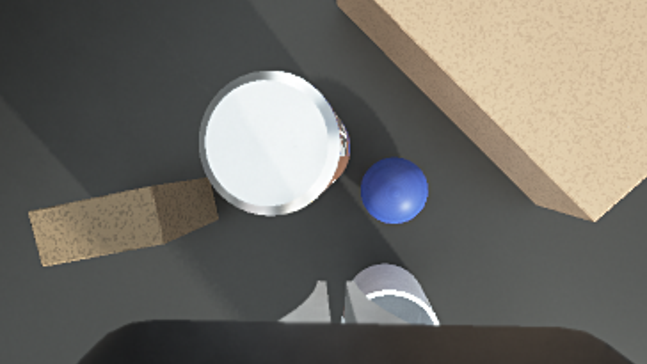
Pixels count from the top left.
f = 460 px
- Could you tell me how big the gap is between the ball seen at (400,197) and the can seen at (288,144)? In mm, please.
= 12
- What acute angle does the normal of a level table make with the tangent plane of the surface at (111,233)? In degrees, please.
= 90
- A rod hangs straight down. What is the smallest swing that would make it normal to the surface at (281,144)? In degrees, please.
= 0
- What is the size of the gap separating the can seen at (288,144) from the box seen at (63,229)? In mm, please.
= 43
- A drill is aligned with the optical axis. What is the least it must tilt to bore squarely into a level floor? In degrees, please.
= 6
